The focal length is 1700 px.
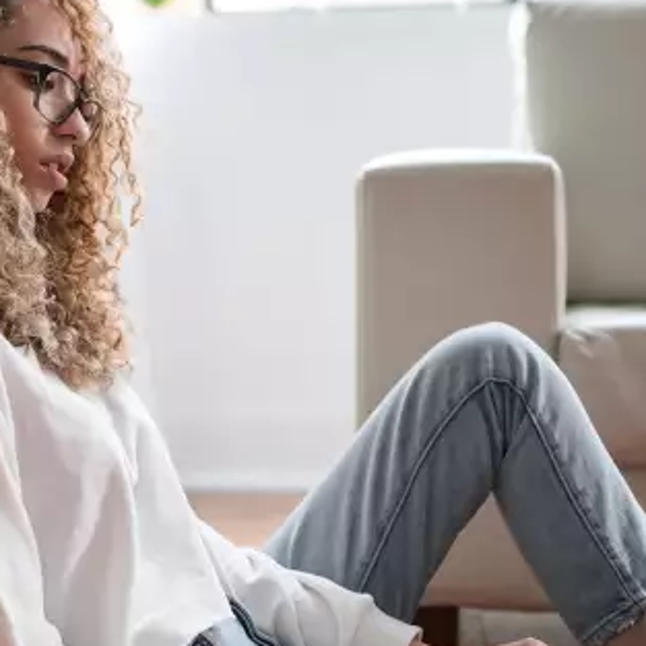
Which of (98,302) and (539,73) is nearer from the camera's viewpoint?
(98,302)

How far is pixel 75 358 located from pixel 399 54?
240cm

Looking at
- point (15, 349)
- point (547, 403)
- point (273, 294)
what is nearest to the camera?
point (15, 349)

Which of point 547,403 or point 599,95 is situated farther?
point 599,95

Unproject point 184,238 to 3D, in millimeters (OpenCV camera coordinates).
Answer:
(-292, -179, 3607)

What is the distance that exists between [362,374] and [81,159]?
71 centimetres

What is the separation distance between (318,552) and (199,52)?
2.26m

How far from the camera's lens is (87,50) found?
1335 mm

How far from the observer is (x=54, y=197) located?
56.6 inches

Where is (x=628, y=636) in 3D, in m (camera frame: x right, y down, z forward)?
(0.25, 0.25, 1.36)

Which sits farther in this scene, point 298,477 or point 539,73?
point 298,477

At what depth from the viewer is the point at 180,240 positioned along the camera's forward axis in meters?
3.61

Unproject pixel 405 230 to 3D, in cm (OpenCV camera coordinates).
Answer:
(10, -11, 204)

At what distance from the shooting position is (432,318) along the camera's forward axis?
2.03 meters

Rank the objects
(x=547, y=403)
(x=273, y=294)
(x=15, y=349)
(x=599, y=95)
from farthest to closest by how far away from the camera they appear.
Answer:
(x=273, y=294), (x=599, y=95), (x=547, y=403), (x=15, y=349)

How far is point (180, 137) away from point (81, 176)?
2152 mm

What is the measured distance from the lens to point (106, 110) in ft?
4.54

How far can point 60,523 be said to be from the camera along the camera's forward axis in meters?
1.17

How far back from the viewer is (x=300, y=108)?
3574 mm

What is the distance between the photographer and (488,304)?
2.02 metres

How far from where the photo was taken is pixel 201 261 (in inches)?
142

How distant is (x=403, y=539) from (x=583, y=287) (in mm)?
1070

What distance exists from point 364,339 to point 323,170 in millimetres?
1556
